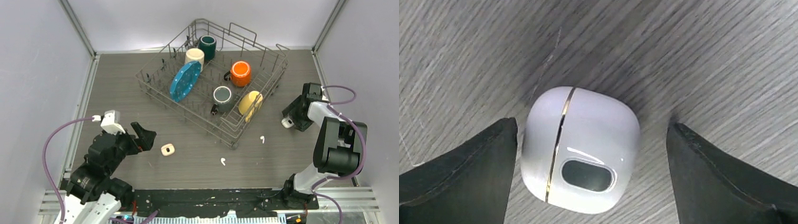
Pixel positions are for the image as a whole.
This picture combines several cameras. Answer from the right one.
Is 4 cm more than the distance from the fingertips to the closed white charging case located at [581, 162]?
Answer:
Yes
